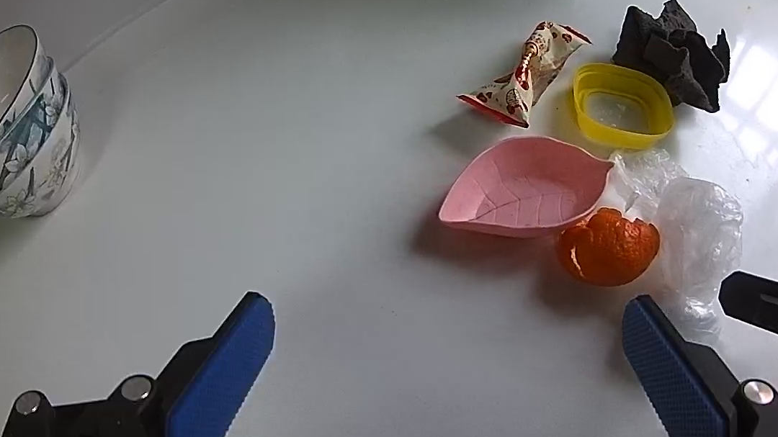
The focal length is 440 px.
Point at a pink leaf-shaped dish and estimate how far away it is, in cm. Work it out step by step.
Location: (521, 193)
Opposite edges: (459, 175), (599, 199)
Size in the image = sqrt((599 - 459)**2 + (199 - 175)**2) = 142 px
Physical size ~ 7.7 cm
Distance = focal length * physical size / size in the image = 440 * 7.7 / 142 = 23.9 cm
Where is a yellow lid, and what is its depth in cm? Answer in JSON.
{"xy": [622, 106], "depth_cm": 30.3}
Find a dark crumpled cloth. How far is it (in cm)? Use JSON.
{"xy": [673, 56], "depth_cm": 26.9}
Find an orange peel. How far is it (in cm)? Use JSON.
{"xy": [608, 248], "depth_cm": 20.1}
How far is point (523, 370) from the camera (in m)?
0.20
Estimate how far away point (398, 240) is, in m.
0.23
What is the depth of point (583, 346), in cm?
20.5
